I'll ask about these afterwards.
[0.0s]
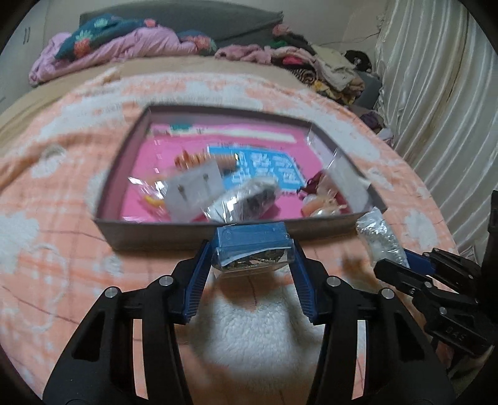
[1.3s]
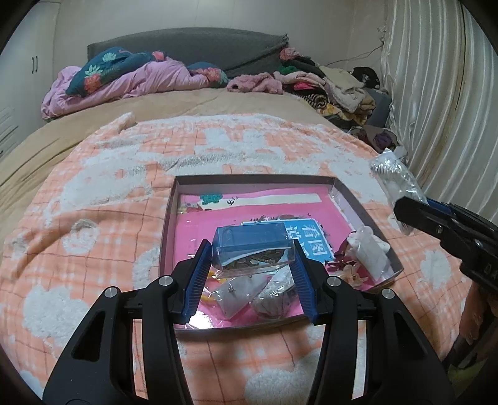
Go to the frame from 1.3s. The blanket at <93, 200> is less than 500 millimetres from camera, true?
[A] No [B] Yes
[B] Yes
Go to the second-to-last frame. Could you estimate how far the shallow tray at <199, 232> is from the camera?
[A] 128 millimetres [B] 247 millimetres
[A] 128 millimetres
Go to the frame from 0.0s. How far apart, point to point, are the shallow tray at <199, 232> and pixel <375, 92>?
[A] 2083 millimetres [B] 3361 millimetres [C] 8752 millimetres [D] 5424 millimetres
[A] 2083 millimetres
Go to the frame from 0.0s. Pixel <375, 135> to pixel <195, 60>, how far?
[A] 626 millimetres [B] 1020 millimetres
[B] 1020 millimetres
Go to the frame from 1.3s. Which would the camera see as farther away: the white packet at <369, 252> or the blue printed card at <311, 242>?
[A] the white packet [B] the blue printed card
[B] the blue printed card
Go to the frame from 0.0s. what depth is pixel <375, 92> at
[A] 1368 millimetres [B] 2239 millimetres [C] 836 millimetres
[A] 1368 millimetres
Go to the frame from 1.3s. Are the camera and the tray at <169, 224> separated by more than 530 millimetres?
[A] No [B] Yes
[A] No
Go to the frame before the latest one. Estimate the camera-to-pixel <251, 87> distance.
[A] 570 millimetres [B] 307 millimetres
[A] 570 millimetres
